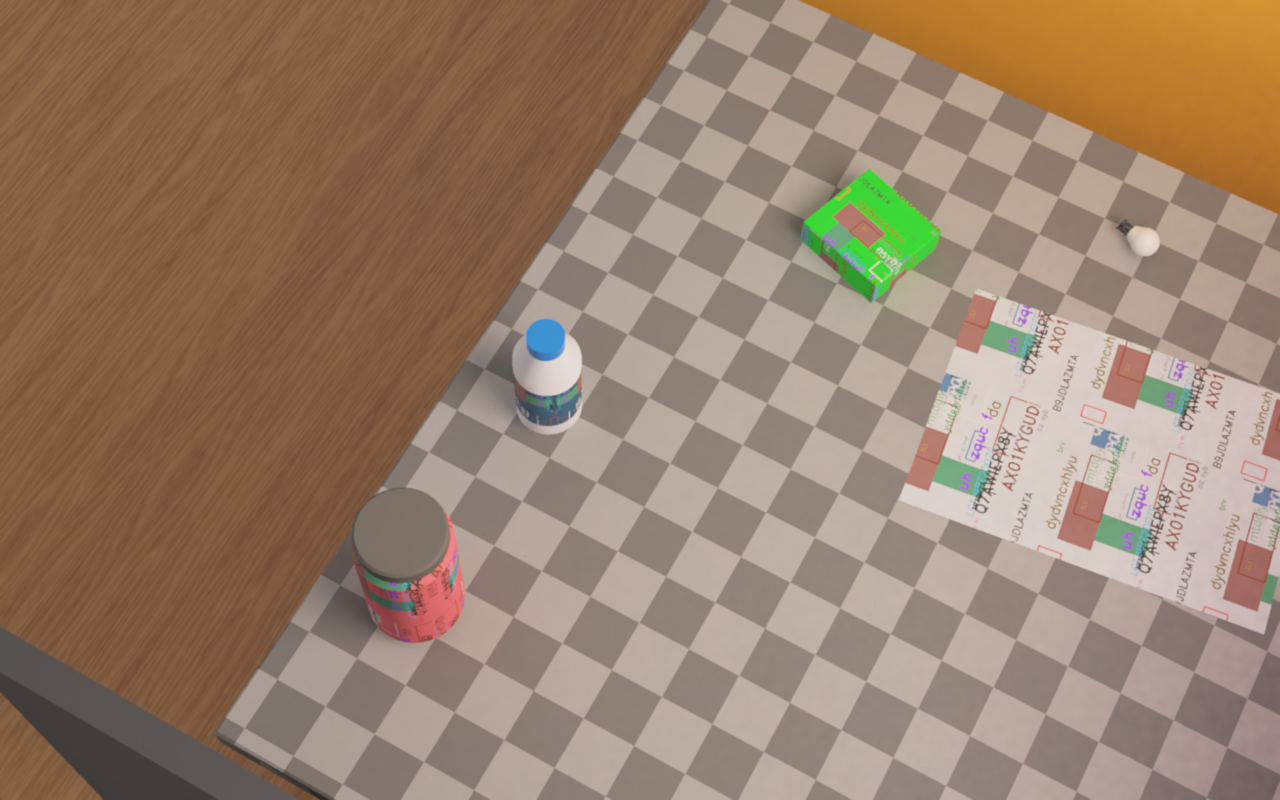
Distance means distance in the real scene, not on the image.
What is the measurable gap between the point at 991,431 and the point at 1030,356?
0.079 metres

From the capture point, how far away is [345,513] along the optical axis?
238.5cm

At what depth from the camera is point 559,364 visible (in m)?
1.391

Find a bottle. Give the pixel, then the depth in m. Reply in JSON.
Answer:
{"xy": [547, 378], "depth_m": 1.395}

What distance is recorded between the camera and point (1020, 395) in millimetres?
1498

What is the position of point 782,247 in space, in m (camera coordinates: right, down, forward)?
(0.121, -0.130, 1.556)

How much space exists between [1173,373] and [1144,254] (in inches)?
4.30

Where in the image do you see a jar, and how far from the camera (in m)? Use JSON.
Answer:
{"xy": [408, 564], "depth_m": 1.272}

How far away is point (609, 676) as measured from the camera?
138.3cm

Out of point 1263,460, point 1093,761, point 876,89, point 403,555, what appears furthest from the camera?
point 876,89

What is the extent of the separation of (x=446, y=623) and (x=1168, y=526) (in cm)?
57.4

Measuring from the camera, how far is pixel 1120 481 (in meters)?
1.465

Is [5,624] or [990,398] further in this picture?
[5,624]

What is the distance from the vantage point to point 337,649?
138.8cm

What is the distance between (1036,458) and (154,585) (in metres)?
1.290

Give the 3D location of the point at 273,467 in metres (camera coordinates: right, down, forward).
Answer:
(-0.484, 0.089, 2.412)

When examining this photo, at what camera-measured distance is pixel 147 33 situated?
8.927 ft

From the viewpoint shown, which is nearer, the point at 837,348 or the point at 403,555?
the point at 403,555

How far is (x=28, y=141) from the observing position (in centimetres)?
263.1
